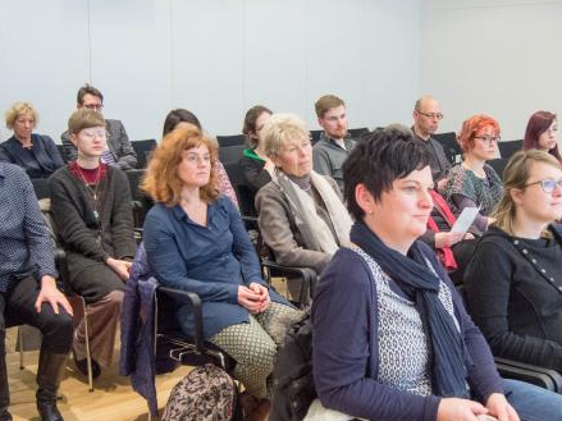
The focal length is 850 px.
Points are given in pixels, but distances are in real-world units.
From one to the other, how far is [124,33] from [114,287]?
4.45 meters

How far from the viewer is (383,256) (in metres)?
2.03

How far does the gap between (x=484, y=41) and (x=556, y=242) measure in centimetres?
769

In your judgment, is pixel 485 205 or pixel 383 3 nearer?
pixel 485 205

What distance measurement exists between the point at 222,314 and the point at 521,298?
1.19 metres

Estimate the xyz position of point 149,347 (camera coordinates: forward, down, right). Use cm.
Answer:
(333, 53, -51)

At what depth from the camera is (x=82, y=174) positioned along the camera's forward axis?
4200 mm

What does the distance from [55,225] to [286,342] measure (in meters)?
2.42

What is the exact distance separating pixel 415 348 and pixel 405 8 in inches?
353

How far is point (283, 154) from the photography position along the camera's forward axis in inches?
150

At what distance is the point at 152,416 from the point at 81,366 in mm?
989

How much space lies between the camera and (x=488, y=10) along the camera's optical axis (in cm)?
988

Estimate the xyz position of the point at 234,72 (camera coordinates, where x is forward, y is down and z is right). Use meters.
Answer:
(8.75, -1.42, -0.47)

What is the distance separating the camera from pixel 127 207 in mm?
4312

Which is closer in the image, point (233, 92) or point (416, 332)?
point (416, 332)

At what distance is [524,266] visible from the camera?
8.41 ft

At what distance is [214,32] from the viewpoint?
857 cm

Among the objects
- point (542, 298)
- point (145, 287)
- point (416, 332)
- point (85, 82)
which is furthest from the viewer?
point (85, 82)

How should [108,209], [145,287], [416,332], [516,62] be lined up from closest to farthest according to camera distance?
[416,332], [145,287], [108,209], [516,62]

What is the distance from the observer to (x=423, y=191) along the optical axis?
2041mm

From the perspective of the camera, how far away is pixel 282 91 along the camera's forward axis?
30.1 ft

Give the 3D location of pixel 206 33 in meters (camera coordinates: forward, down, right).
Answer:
(8.52, -1.75, -0.73)

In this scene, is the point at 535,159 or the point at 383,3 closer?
the point at 535,159
